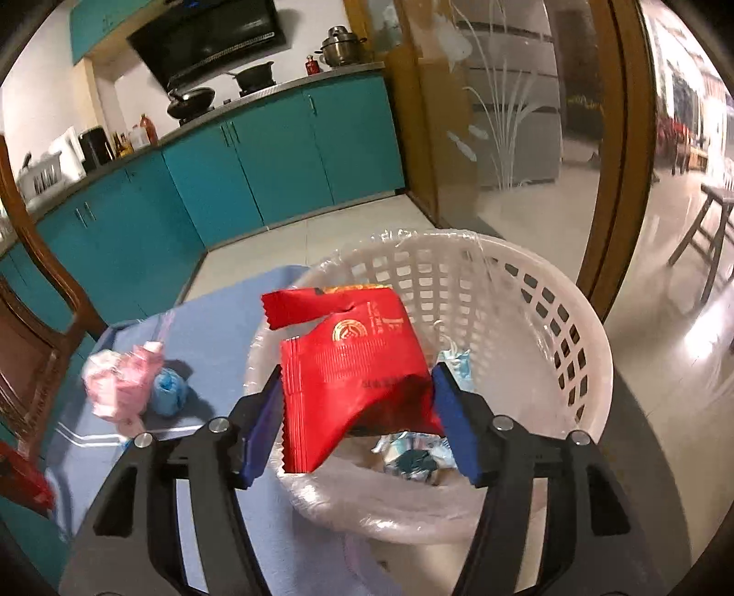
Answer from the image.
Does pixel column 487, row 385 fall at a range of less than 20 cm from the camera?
No
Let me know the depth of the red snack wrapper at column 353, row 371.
10.2 cm
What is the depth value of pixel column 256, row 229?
153.4 cm
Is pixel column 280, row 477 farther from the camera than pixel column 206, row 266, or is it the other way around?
Pixel column 206, row 266
